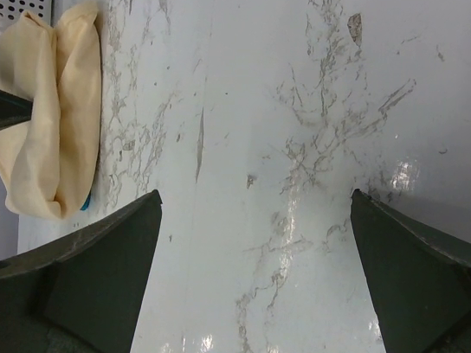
**would 80mm of forward travel leave the gripper short of the yellow cloth near [43, 157]
Return a boolean.**
true

**I'm aiming for the yellow cloth near [43, 157]: left or right from here?**
left

